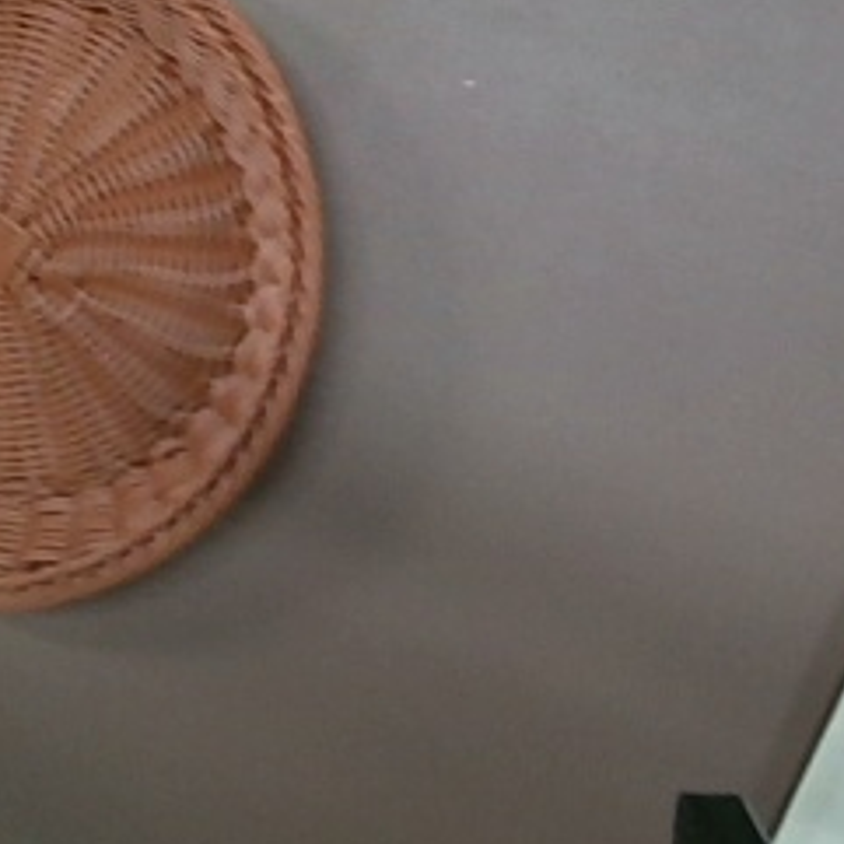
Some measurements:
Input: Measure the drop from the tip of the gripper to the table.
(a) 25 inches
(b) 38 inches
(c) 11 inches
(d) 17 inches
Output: d
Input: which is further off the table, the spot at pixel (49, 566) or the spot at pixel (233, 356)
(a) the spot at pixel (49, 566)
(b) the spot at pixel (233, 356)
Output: a
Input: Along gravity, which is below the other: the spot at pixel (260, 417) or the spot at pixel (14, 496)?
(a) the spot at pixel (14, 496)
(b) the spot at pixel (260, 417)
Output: a
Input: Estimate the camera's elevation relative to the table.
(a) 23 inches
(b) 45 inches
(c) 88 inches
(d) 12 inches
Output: a
